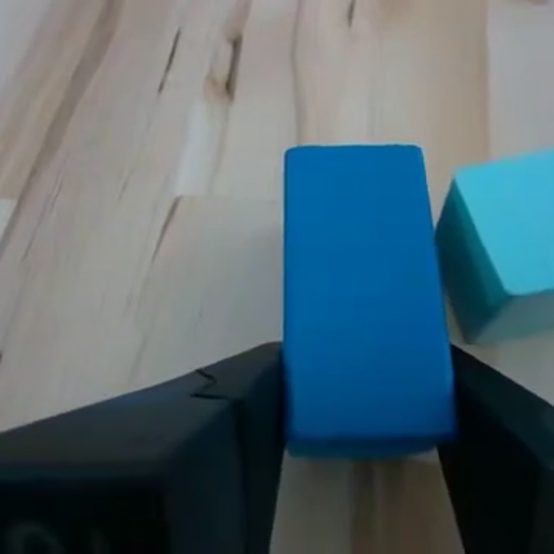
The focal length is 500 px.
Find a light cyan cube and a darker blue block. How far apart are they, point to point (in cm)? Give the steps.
Light cyan cube: pixel (534, 254), depth ~ 9.5 cm
Darker blue block: pixel (365, 293), depth ~ 8.8 cm
Offset across the image ~ 3.4 cm
Depth offset = 9.5 - 8.8 = 0.7 cm
Total distance = sqrt(offset across the image**2 + depth offset**2) = sqrt(3.4**2 + 0.7**2) = 3.5 cm
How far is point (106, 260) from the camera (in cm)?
13.3
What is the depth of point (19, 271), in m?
0.133
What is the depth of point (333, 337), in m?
0.086
